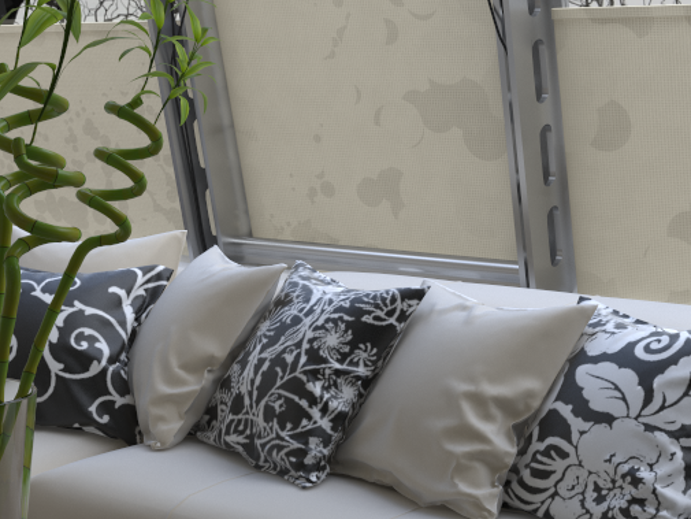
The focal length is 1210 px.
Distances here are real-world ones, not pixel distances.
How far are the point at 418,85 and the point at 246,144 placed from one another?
885mm

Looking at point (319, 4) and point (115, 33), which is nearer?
point (319, 4)

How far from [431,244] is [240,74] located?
40.9 inches

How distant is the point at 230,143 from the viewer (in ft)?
16.4

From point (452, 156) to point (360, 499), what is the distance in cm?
196

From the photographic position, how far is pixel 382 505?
2710 millimetres

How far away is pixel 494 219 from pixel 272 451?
1.80 m

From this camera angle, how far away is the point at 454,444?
2651mm

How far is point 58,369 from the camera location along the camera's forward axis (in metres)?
3.26

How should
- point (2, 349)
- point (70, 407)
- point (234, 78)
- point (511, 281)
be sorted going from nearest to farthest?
point (2, 349) < point (70, 407) < point (511, 281) < point (234, 78)

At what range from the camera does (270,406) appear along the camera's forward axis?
9.62 ft

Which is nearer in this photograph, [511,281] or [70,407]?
[70,407]

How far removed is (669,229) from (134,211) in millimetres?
2480

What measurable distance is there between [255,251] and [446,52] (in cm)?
125

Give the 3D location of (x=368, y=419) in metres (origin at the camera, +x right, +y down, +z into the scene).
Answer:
(0.06, 0.37, 2.86)

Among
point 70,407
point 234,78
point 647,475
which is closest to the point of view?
point 647,475

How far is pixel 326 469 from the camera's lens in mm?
2857

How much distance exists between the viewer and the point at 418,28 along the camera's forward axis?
4315 millimetres

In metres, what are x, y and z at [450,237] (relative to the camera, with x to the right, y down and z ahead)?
(0.40, -0.08, 4.57)

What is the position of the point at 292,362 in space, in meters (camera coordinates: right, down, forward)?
(-0.13, 0.24, 2.94)

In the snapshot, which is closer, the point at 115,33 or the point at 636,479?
the point at 636,479

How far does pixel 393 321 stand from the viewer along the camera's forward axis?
2.94 meters

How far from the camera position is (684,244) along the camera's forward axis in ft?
13.3
